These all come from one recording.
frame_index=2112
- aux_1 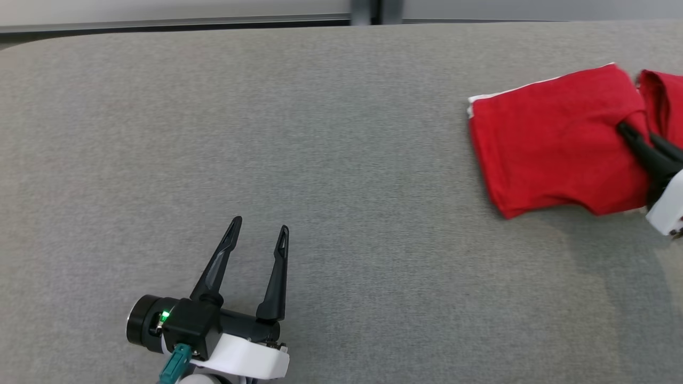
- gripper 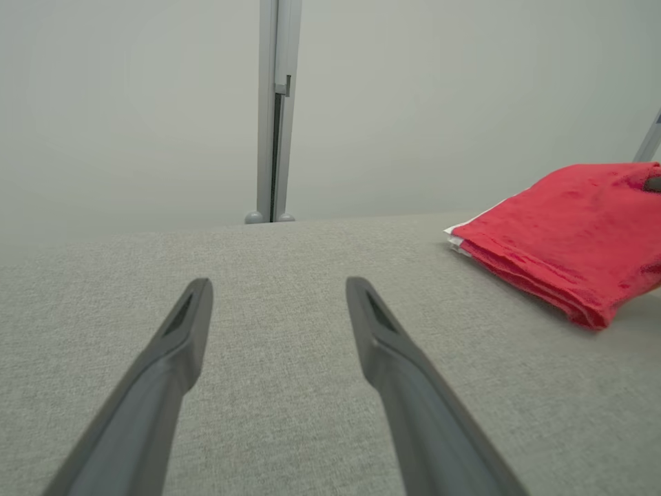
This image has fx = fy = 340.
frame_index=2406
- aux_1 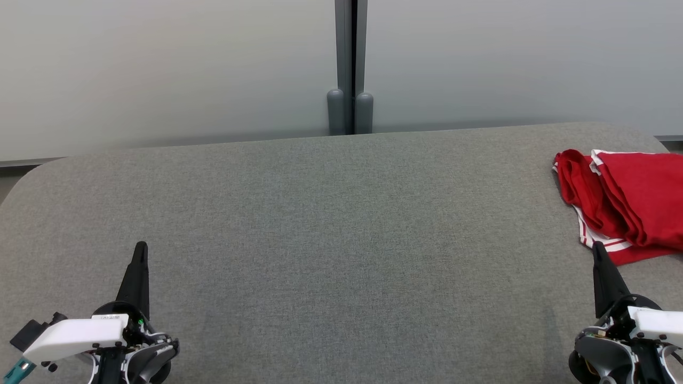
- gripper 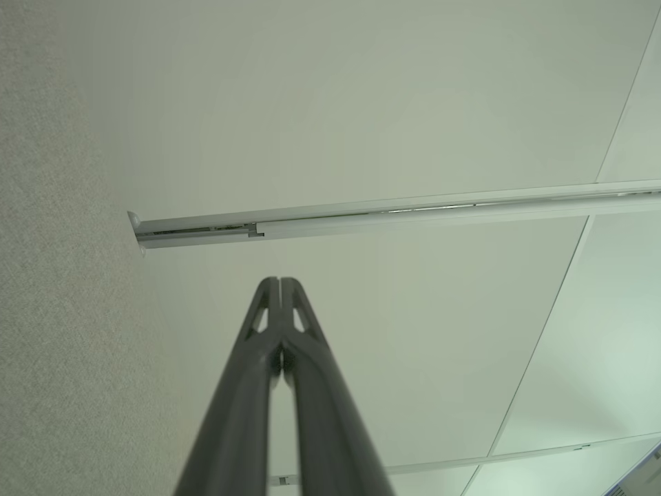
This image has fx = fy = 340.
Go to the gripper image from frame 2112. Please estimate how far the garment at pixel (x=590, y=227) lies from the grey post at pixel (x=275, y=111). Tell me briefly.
Estimated: 0.530 meters.
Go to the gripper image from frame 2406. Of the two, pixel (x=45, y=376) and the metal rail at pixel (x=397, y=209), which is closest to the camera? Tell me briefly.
Looks like pixel (x=45, y=376).
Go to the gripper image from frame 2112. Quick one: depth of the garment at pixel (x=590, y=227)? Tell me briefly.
Somewhere near 0.303 meters.
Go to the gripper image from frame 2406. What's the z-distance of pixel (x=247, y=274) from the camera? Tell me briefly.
Maybe 0.781 meters.
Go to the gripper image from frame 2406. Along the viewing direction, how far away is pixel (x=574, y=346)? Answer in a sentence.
It's about 1.103 meters away.
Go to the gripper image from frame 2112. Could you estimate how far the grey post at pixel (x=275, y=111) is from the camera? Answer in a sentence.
The camera is 0.649 meters from the grey post at pixel (x=275, y=111).
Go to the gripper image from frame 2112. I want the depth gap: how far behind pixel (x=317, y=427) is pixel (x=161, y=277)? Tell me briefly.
Approximately 0.097 meters.
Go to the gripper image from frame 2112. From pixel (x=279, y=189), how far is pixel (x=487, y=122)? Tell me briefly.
roughly 0.485 meters
